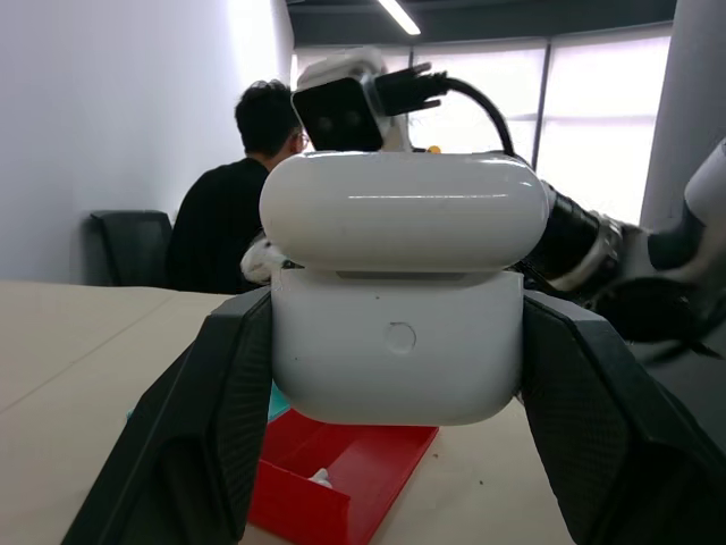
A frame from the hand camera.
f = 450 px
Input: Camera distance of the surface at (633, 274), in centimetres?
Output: 30.2 centimetres.
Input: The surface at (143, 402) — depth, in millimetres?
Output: 66 millimetres.
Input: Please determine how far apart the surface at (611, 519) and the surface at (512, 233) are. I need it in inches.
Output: 1.8 inches.
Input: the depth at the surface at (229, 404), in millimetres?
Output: 65 millimetres.
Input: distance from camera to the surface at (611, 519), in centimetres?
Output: 6.4 centimetres.
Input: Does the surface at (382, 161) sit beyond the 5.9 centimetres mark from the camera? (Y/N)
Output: Y.
